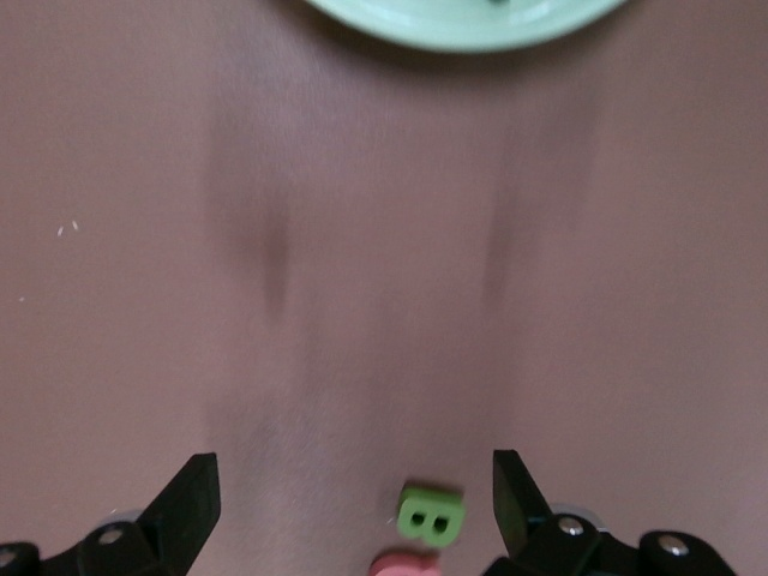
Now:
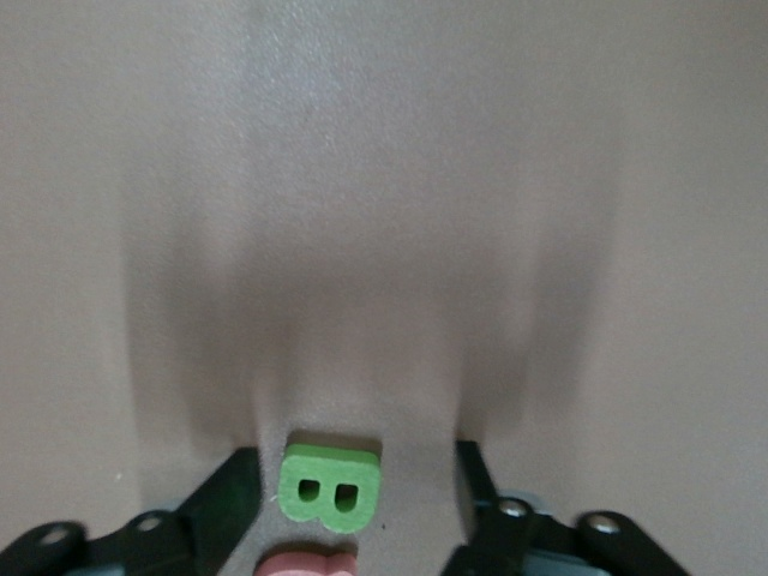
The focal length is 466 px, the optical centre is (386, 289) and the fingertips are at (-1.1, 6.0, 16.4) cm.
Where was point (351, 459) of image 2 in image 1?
[446, 501]
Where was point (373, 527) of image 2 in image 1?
[452, 542]
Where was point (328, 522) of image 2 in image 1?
[426, 540]
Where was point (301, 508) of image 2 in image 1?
[411, 530]
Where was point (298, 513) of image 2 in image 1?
[408, 533]
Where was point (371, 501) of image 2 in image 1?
[456, 527]
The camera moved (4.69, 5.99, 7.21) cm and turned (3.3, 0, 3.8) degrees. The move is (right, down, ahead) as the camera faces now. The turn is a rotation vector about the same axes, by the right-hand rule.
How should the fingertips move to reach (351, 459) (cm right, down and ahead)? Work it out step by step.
In image 1: (446, 501)
Lens distortion: small
With the camera's turn undone = (446, 501) rotated by (-3.3, 0, -3.8) degrees = (463, 530)
Parallax in x = 463 - 351 = 112 px
Pixels from centre = 463 - 386 = 77 px
Depth = (focal length * move right - pixels from centre * move ahead) / parallax = (466 * 4.69 - 77 * 7.21) / 112 = (2185.54 - 555.17) / 112 = 1630.37 / 112 = 14.6 cm
Right of the camera = (x - centre x) * depth / focal length = (351 - 386) * 14.6 / 466 = -1.1 cm
Down from the camera = (y - centre y) * depth / focal length = (459 - 289) * 14.6 / 466 = 5.3 cm
From the fingertips = (right, down, depth) - fingertips = (-1.1, 5.3, 14.6) - (-1.1, 6.0, 16.4) = (0.0, -0.7, -1.8) cm
Is that point where the fingertips would close? yes
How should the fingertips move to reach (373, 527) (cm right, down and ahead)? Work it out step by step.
In image 1: (452, 542)
Lens distortion: small
With the camera's turn undone = (452, 542) rotated by (-3.3, 0, -3.8) degrees = (472, 573)
Parallax in x = 472 - 373 = 99 px
Pixels from centre = 472 - 386 = 86 px
Depth = (focal length * move right - pixels from centre * move ahead) / parallax = (466 * 4.69 - 86 * 7.21) / 99 = (2185.54 - 620.06) / 99 = 1565.48 / 99 = 15.8 cm
Right of the camera = (x - centre x) * depth / focal length = (373 - 386) * 15.8 / 466 = -0.4 cm
Down from the camera = (y - centre y) * depth / focal length = (527 - 289) * 15.8 / 466 = 8.1 cm
From the fingertips = (right, down, depth) - fingertips = (-0.4, 8.1, 15.8) - (-1.1, 6.0, 16.4) = (0.7, 2.1, -0.6) cm
Is that point where the fingertips would close? no
